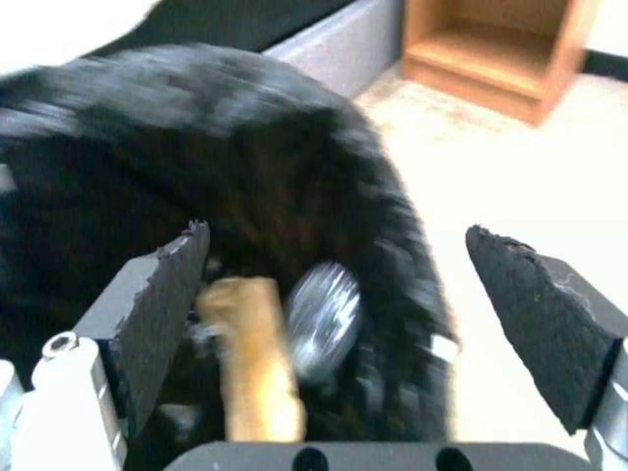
* **the point at (x=596, y=207)-the point at (x=553, y=139) closer to camera:** the point at (x=596, y=207)
* **the point at (x=496, y=210) range from camera:** 63.2 centimetres
* **range to the point at (x=165, y=113):** 17.0 centimetres
